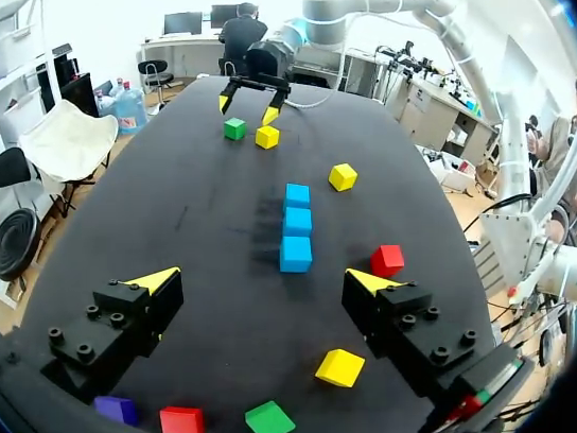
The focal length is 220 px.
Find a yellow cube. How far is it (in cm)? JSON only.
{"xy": [342, 177], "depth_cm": 32.8}
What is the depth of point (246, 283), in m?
0.227
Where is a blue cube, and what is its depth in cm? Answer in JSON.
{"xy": [295, 249], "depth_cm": 23.0}
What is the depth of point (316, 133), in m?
0.476
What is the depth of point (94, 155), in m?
0.990
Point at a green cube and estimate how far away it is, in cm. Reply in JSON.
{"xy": [233, 127], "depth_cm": 40.6}
